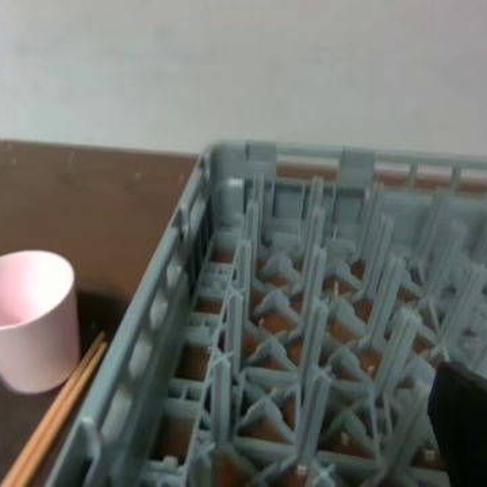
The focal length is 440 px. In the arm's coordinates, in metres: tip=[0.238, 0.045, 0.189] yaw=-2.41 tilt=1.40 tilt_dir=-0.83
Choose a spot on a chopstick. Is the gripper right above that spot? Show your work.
Chopstick: pixel (29, 460)
Spot straight below the gripper: below the image
Offset right in the image ~ -0.122 m
Offset up in the image ~ 0.090 m
Image right, in the arm's axes = (cos(yaw), sin(yaw)) = (cos(-2.41), sin(-2.41)) = (-0.744, -0.668)
Image up, in the arm's axes = (-sin(yaw), cos(yaw)) = (0.668, -0.744)
Move = offset right * image right + offset up * image up = -0.122 * (-0.744, -0.668) + 0.090 * (0.668, -0.744) = (0.151, 0.015) m
Target = tip + move = (0.238, 0.045) + (0.151, 0.015) = (0.389, 0.060) m
Distance to move = sqrt(0.151**2 + 0.015**2) = 0.152 m
Lined up (within 0.02 m)? 0.152 >= 0.02, so no
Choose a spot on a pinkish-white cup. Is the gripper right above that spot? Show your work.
Pinkish-white cup: pixel (14, 303)
Spot straight below the gripper: below the image
Offset right in the image ~ -0.152 m
Offset up in the image ~ 0.184 m
Image right, in the arm's axes = (cos(yaw), sin(yaw)) = (cos(-2.41), sin(-2.41)) = (-0.744, -0.668)
Image up, in the arm's axes = (-sin(yaw), cos(yaw)) = (0.668, -0.744)
Move = offset right * image right + offset up * image up = -0.152 * (-0.744, -0.668) + 0.184 * (0.668, -0.744) = (0.236, -0.035) m
Target = tip + move = (0.238, 0.045) + (0.236, -0.035) = (0.474, 0.010) m
Distance to move = sqrt(0.236**2 + (-0.035)**2) = 0.239 m
Lined up (within 0.02 m)? 0.239 >= 0.02, so no
